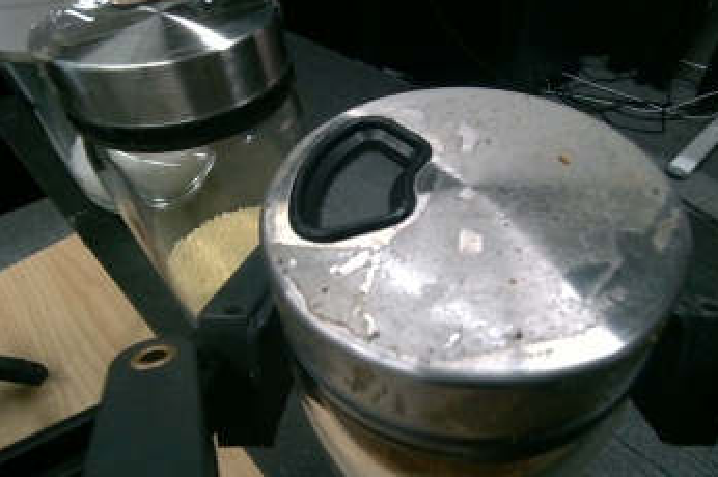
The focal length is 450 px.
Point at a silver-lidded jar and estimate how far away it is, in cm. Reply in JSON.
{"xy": [476, 299], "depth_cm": 5.7}
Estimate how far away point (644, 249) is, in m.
0.061
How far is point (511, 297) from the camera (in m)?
0.057
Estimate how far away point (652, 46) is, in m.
1.841
